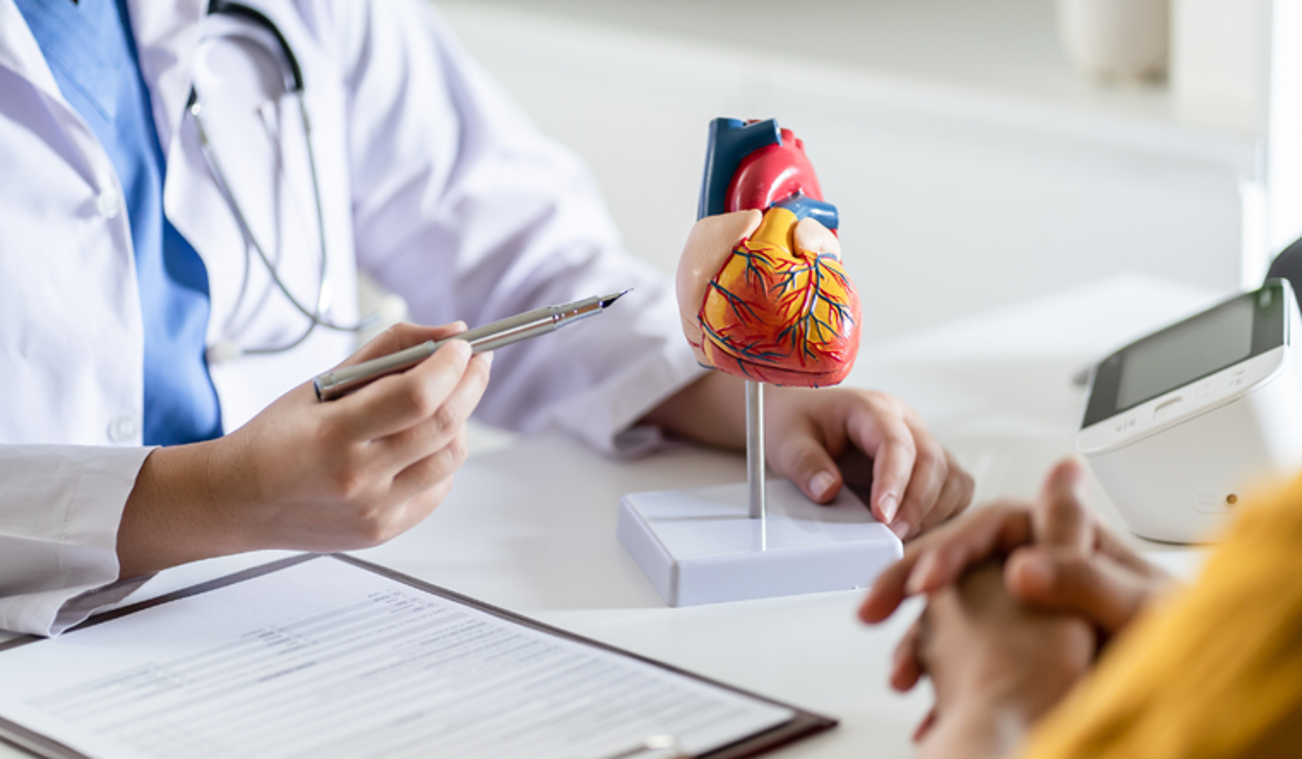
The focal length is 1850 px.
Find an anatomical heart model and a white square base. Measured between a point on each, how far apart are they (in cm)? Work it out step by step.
Anatomical heart model: at (761, 341), depth ≈ 75.5 cm
White square base: at (752, 549), depth ≈ 79.0 cm
Difference across the image ≈ 8.8 cm
Depth difference = 79.0 − 75.5 = 3.5 cm
Straight-line distance = √(difference across the image² + depth difference²) = √(8.8² + 3.5²) = 9.5 cm
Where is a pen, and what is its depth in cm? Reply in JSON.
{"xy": [477, 345], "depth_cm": 75.7}
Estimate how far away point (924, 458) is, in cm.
85.7
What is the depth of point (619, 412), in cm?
97.3
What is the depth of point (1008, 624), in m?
0.566
